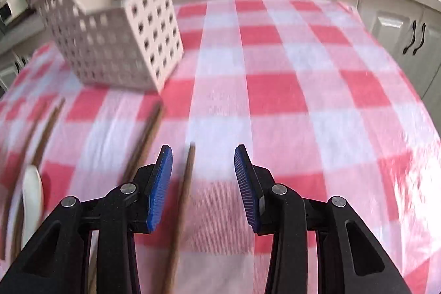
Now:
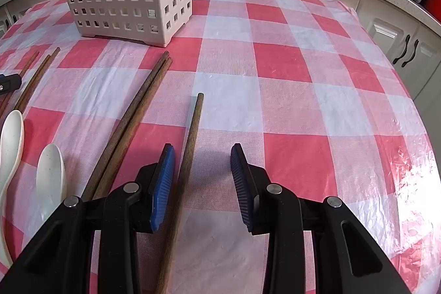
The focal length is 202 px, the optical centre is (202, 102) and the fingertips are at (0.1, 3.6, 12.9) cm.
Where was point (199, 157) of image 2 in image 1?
[192, 204]
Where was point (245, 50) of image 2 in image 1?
[237, 86]
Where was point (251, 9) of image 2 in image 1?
[245, 33]
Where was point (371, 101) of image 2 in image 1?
[375, 120]
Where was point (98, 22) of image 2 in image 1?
[94, 73]
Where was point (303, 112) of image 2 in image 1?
[297, 149]
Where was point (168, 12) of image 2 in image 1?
[155, 60]
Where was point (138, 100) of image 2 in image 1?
[136, 154]
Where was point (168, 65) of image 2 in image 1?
[162, 115]
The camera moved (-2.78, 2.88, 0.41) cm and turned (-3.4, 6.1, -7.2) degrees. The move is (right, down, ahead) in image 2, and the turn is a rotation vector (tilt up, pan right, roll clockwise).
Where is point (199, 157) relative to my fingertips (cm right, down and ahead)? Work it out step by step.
In image 1: (192, 204)
Lens distortion: large, but it mostly cancels out here
Corrected for the turn = (192, 204) rotated by (3.4, -6.1, 7.2) degrees = (159, 187)
Disparity in x = 159 − 199 = -40 px
Pixels from centre = 159 − 202 = -43 px
Depth = (focal length × move right − pixels from centre × move ahead) / disparity = (202 × (-2.78) − (-43) × 0.41) / (-40) = (-561.56 − (-17.63)) / (-40) = -543.93 / (-40) = 13.6 cm
Right of the camera = (x − centre x) × depth / focal length = (199 − 202) × 13.6 / 202 = -0.2 cm
Down from the camera = (y − centre y) × depth / focal length = (157 − 102) × 13.6 / 202 = 3.7 cm
From the fingertips = (right, down, depth) − fingertips = (-0.2, 3.7, 13.6) − (0.1, 3.6, 12.9) = (-0.3, 0.1, 0.7) cm
Is that point where the fingertips would close? maybe
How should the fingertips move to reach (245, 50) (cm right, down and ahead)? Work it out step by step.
In image 1: (237, 86)
Lens distortion: small
Corrected for the turn = (237, 86) rotated by (3.4, -6.1, 7.2) degrees = (218, 77)
Disparity in x = 218 − 245 = -27 px
Pixels from centre = 218 − 202 = 16 px
Depth = (focal length × move right − pixels from centre × move ahead) / disparity = (202 × (-2.78) − 16 × 0.41) / (-27) = (-561.56 − 6.56) / (-27) = -568.12 / (-27) = 21.0 cm
Right of the camera ≈ 4.7 cm
Down from the camera ≈ -5.6 cm
From the fingertips = (right, down, depth) − fingertips = (4.7, -5.6, 21.0) − (0.1, 3.6, 12.9) = (4.6, -9.2, 8.1) cm
Is that point where the fingertips would close? no
